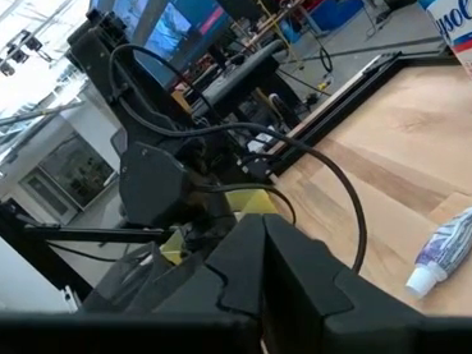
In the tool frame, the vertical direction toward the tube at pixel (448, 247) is down.
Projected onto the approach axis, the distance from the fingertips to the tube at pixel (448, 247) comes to 18 cm.
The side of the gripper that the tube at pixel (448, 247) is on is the right.
